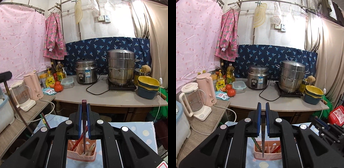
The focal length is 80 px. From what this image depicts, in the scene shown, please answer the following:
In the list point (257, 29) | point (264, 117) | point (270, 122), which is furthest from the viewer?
point (257, 29)

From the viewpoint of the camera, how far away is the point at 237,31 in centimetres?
99.8

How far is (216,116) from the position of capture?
466mm

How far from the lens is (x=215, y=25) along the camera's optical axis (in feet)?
2.254

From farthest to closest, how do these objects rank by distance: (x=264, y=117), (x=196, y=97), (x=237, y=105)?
(x=237, y=105) > (x=196, y=97) > (x=264, y=117)

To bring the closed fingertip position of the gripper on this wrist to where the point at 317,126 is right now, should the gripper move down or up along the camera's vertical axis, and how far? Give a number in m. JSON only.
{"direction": "down", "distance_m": 0.076}

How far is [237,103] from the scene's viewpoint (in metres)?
0.671

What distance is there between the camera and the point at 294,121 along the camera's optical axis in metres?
0.882

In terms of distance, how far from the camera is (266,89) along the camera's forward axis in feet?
3.163

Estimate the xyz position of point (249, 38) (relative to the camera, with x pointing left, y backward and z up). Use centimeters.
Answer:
(16.3, -104.7, 67.4)

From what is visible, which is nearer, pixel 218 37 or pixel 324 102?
pixel 324 102

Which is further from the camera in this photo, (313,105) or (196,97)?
(313,105)

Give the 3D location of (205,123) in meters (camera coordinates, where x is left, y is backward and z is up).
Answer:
(0.364, -0.381, -0.258)

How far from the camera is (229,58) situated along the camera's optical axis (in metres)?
0.994

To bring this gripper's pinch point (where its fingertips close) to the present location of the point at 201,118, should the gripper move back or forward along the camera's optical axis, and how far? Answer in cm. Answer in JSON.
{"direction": "forward", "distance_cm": 25.2}

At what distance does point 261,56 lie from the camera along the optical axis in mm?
1039

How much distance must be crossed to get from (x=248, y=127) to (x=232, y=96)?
737mm

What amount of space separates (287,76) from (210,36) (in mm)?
1004

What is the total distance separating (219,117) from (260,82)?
0.566 meters

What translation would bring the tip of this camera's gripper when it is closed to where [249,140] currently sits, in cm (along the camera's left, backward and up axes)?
(7.3, -25.8, -30.9)

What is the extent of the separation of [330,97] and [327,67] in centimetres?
55.3

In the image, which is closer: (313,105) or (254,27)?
(313,105)

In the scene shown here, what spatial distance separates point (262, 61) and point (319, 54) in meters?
0.815

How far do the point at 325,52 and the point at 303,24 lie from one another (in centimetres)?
58.8

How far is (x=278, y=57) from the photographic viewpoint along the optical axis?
102.7 cm

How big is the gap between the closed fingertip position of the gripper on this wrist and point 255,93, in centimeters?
72.7

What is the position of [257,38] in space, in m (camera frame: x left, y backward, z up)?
(0.045, -1.042, 0.674)
